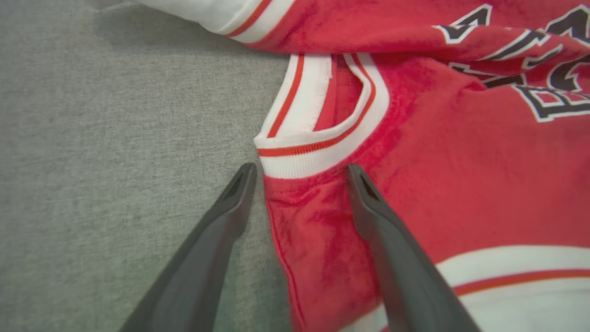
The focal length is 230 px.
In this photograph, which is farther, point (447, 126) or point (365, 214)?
point (447, 126)

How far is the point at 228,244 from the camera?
0.236 ft

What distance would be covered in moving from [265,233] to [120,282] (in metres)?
0.05

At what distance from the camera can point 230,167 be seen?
0.317 ft

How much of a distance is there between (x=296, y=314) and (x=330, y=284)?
1.5 centimetres

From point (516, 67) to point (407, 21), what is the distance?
0.06 meters

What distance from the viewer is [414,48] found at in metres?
0.11

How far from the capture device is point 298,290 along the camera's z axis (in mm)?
78

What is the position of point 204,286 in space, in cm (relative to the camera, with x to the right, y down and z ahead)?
(-2.3, 3.4, 5.8)

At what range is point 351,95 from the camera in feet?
0.38

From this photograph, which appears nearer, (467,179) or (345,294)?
(345,294)

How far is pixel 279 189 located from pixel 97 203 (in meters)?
0.07

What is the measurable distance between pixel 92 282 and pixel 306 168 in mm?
86

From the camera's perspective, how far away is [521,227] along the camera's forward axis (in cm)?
9.6

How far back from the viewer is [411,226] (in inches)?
3.68

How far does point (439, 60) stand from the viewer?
119 millimetres

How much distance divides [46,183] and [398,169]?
0.14 metres

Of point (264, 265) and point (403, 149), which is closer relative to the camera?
point (264, 265)

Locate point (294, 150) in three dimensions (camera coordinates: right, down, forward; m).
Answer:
(0.000, -0.003, 0.097)

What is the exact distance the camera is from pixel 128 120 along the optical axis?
3.92 inches

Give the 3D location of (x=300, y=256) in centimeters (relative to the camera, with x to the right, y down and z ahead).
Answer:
(0.2, 3.6, 8.3)
